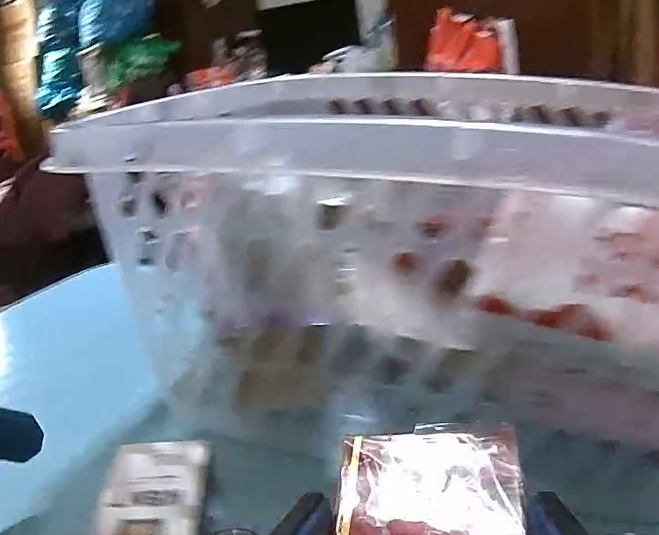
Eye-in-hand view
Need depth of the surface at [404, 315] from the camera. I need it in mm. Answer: That's 197 mm.
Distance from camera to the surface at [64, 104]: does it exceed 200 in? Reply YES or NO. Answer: NO.
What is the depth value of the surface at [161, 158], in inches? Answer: It's 8 in away.
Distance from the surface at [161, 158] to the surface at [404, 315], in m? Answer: It comes to 0.09 m.
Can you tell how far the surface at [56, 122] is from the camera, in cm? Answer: 317 cm.
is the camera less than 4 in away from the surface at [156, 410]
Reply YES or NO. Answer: NO.
